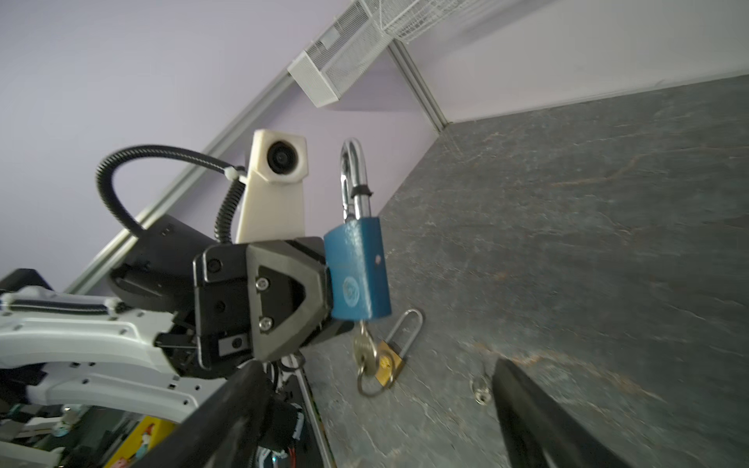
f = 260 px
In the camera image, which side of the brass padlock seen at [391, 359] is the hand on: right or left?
left
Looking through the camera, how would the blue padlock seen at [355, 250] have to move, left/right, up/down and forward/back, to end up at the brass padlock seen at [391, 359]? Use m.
0.028 right; 0.183 down; 0.302 forward
